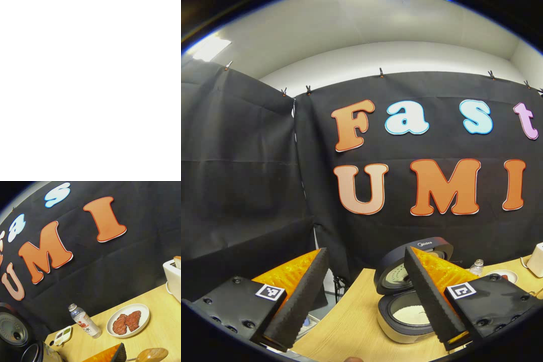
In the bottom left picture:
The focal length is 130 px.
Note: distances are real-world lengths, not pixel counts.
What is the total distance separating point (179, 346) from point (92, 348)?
0.338 meters

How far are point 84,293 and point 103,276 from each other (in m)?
0.164

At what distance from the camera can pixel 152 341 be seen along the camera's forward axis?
271 mm

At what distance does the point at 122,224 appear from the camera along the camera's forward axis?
1.892 ft

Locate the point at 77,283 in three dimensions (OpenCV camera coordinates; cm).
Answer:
(-7.4, 7.4, 70.2)

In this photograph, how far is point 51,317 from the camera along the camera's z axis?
82.9 centimetres

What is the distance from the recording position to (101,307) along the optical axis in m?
0.716

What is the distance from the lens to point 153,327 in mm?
328

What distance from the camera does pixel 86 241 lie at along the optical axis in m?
0.635

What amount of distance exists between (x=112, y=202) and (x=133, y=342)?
0.720 metres

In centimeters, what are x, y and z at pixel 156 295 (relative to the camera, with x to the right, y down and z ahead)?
(31.2, 13.1, 50.9)

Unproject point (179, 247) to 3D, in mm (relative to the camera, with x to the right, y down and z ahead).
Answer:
(458, -168, 528)

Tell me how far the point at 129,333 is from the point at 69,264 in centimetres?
49.8

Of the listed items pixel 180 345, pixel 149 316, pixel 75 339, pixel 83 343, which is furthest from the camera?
pixel 75 339

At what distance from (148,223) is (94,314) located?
671 mm

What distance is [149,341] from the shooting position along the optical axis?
0.280m

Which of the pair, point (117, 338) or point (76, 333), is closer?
point (117, 338)

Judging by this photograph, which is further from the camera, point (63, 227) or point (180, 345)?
point (63, 227)

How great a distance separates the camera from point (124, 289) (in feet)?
2.148

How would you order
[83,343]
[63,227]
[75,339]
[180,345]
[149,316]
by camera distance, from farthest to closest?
[63,227] → [75,339] → [83,343] → [149,316] → [180,345]

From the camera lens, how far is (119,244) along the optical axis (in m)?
0.603

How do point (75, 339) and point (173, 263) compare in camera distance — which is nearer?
point (173, 263)

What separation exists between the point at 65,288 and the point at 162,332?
1.912 ft
